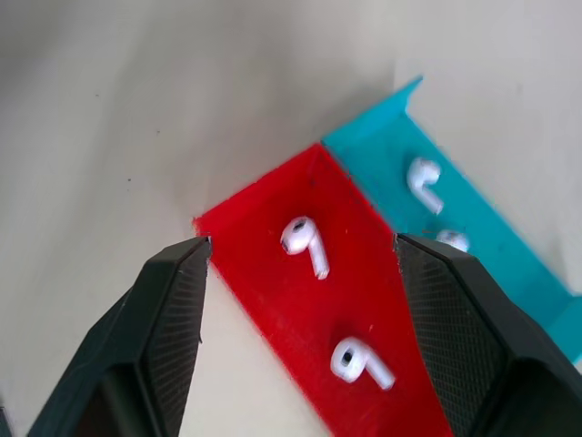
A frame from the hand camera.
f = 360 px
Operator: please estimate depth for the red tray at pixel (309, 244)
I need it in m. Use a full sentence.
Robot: From where the picture was taken, the red tray at pixel (309, 244) is about 0.179 metres away.
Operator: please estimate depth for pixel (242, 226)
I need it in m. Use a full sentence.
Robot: From where the picture was taken, pixel (242, 226) is about 0.186 metres away.
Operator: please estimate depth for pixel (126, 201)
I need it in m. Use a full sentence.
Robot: From where the picture was taken, pixel (126, 201) is about 0.196 metres away.
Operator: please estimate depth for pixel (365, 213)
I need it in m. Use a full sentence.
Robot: From where the picture was taken, pixel (365, 213) is about 0.190 metres away.
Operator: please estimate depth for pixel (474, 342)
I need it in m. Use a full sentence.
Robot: From where the picture was taken, pixel (474, 342) is about 0.064 metres away.
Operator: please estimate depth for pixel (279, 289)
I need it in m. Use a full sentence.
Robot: From where the picture was taken, pixel (279, 289) is about 0.181 metres away.
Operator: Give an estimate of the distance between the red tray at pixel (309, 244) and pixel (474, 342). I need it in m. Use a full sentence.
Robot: The Euclidean distance from the red tray at pixel (309, 244) to pixel (474, 342) measures 0.118 metres.
